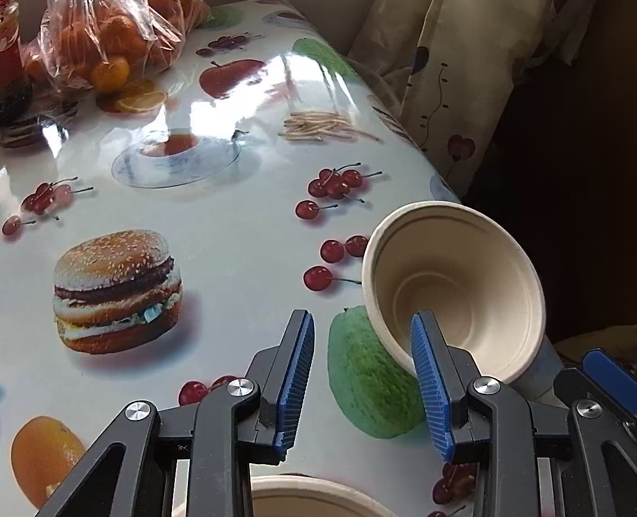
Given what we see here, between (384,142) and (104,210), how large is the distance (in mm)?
256

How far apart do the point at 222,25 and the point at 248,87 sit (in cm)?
16.1

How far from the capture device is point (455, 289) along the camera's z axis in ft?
0.821

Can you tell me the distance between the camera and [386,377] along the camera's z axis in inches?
8.51

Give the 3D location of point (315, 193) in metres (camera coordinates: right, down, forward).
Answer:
(-0.002, -0.052, 0.276)

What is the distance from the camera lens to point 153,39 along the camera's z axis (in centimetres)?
26.8

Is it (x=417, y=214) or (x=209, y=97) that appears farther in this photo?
(x=209, y=97)

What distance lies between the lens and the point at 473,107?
428mm

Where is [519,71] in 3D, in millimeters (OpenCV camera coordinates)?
(276, -260, 377)

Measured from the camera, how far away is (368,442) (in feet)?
0.633

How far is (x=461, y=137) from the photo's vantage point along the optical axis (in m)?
0.463

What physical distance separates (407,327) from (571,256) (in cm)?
76.5

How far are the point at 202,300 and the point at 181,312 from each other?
0.054 ft

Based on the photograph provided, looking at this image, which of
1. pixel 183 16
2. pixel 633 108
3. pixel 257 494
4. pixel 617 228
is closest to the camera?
pixel 257 494

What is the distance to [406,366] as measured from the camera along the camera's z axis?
171 millimetres

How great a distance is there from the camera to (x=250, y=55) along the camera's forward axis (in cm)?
35.5

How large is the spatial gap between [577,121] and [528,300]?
2.354 ft

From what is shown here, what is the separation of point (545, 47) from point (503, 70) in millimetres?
428

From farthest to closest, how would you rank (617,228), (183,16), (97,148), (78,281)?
(617,228) > (183,16) > (97,148) > (78,281)

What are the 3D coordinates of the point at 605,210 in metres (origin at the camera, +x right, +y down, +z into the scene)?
(0.680, -0.103, 0.619)

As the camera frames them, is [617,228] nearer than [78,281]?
No

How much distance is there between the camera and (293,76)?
13.60 inches
